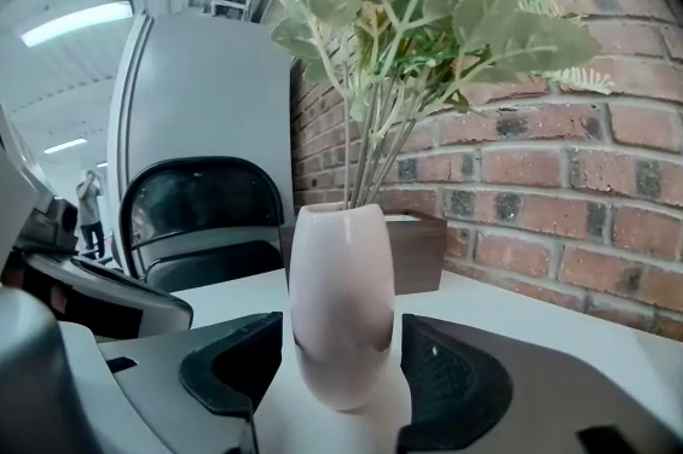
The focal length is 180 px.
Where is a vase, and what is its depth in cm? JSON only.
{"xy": [342, 279], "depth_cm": 6.6}
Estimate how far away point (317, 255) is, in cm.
6.8
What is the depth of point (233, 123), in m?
0.442
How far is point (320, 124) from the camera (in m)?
0.515
